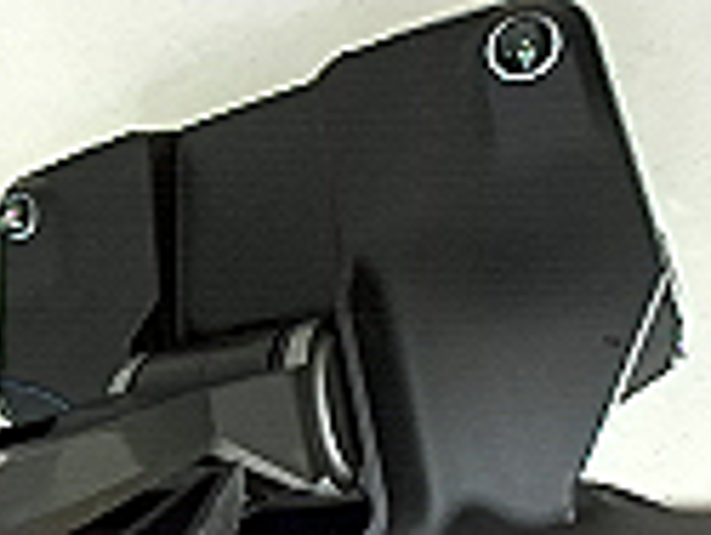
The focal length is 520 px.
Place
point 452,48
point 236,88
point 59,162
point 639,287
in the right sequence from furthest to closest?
point 236,88 → point 59,162 → point 452,48 → point 639,287

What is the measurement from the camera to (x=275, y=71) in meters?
0.784

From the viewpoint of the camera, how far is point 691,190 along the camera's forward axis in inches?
24.21

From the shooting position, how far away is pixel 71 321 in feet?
1.711

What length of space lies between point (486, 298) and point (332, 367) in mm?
130

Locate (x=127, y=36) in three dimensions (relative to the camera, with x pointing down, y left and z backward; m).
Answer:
(-0.396, 0.390, -0.860)

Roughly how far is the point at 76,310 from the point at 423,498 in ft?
1.274

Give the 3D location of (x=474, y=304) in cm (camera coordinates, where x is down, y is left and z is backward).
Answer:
(2.8, -9.1, -39.8)

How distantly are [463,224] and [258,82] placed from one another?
51.5 centimetres

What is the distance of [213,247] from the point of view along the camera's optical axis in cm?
51.9

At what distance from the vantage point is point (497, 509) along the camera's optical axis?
37.4 centimetres

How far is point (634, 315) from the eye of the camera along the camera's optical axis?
0.371 metres

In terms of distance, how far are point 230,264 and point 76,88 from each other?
61.6 centimetres

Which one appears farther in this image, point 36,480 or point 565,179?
point 565,179

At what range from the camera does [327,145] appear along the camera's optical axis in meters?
0.449

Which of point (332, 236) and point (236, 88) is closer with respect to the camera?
point (332, 236)

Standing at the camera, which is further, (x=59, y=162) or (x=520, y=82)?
(x=59, y=162)

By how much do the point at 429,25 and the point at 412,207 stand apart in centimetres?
15.8

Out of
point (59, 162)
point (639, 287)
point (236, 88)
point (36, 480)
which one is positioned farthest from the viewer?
point (236, 88)

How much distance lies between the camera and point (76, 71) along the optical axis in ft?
2.911

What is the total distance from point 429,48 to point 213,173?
0.252 meters

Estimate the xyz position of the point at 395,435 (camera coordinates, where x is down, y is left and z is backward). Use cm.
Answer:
(12.7, -2.9, -38.9)

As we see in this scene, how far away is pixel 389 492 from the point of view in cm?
37.7
